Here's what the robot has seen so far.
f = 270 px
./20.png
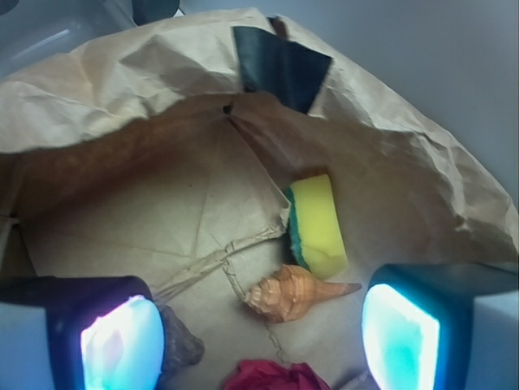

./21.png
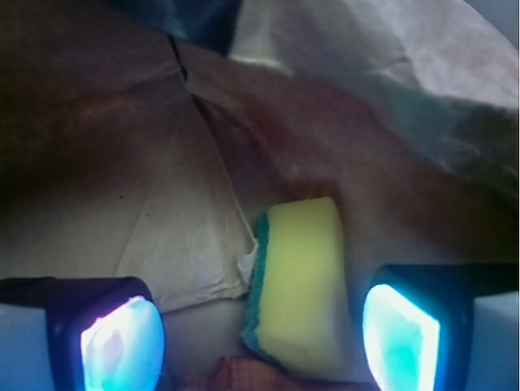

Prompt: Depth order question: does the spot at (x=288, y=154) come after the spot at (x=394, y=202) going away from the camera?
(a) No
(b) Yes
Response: b

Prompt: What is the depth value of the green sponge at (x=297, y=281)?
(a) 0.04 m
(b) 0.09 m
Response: b

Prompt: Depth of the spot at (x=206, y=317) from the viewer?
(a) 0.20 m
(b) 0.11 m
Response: b

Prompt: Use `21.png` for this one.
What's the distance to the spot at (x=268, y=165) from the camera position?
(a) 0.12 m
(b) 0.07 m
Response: a

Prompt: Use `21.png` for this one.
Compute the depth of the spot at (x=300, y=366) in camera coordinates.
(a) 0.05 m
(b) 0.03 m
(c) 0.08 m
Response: c

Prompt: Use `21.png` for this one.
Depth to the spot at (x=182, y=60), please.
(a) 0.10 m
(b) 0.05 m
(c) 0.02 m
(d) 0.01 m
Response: a

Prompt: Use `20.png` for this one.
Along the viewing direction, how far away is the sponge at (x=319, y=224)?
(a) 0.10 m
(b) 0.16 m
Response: b

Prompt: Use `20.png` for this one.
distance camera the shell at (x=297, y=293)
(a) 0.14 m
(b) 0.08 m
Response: a

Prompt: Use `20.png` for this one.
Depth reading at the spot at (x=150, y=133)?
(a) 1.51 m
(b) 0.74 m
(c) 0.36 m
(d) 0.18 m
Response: d

